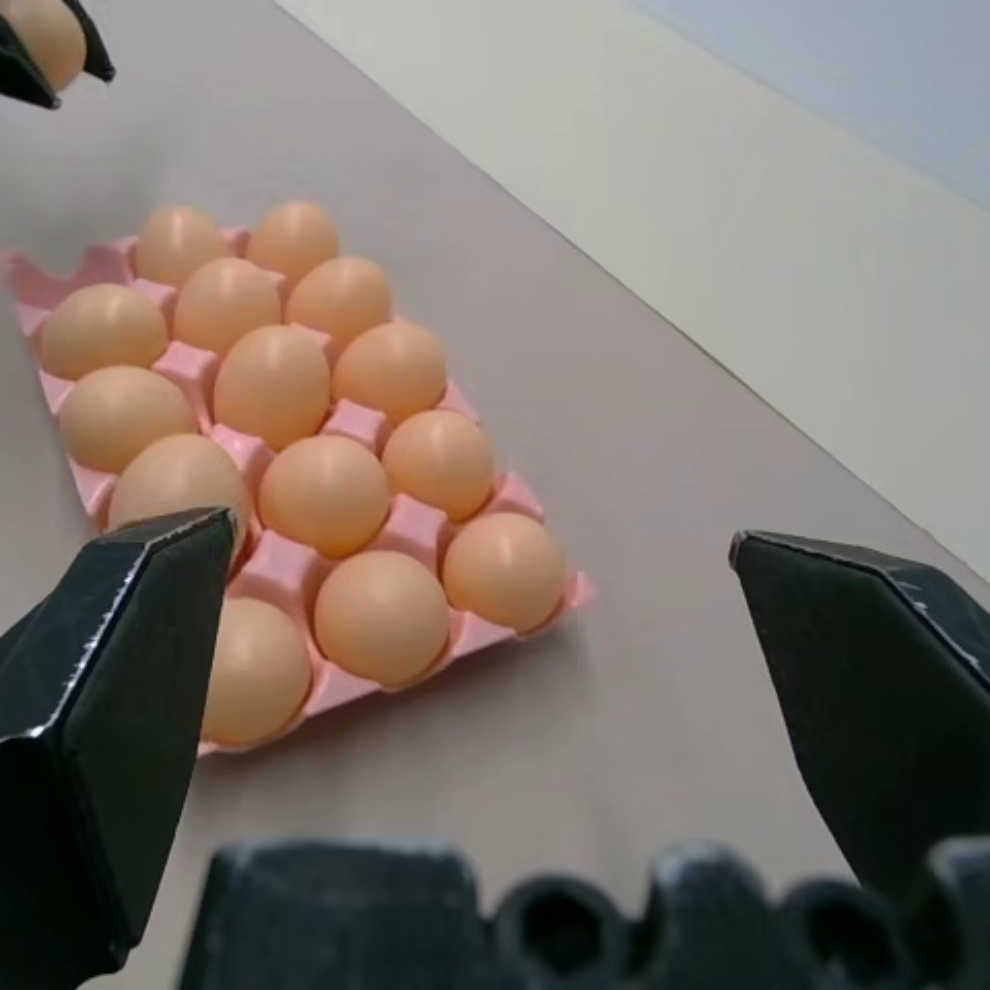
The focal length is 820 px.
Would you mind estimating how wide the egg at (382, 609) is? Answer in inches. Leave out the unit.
1.5

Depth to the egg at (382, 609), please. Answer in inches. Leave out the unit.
8.8

